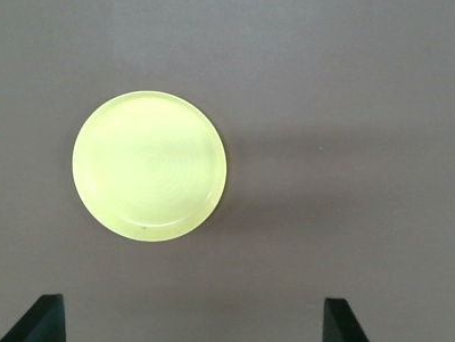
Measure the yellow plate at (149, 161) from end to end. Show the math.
True size ≈ 18.7 cm
Opposite edges: (73, 166), (225, 166)
Size in pixels = 225 − 73 = 152 px
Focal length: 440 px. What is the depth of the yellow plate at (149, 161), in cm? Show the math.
Depth = focal length × true size ÷ size in pixels = 440 × 18.7 ÷ 152 = 54.1 cm
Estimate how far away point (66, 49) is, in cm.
52.4
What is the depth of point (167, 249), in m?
0.568
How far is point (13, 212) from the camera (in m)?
0.562
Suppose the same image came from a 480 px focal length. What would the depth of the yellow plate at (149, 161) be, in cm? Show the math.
Depth = focal length × true size ÷ size in pixels = 480 × 18.7 ÷ 152 = 59.1 cm
